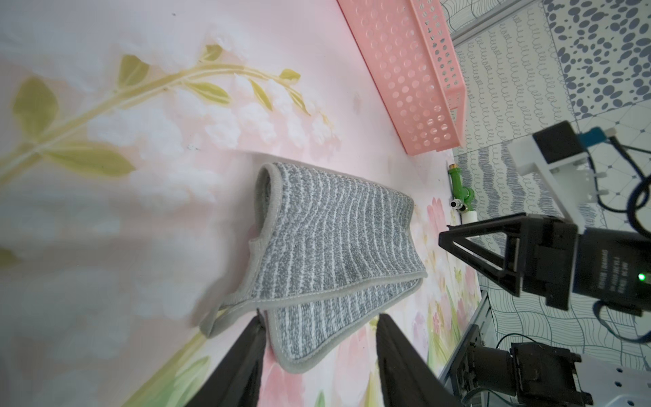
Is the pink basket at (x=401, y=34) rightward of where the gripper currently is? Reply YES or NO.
YES.

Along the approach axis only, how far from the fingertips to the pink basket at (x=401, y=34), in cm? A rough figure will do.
Around 30 cm.

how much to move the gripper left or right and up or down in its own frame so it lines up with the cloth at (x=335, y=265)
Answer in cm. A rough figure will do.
Right: 1 cm, down: 5 cm.

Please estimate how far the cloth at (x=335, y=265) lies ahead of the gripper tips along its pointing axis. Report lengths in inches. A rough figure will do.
Around 3 in.

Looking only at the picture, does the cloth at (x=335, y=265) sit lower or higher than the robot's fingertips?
Higher.

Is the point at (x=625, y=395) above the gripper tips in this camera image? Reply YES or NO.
NO.

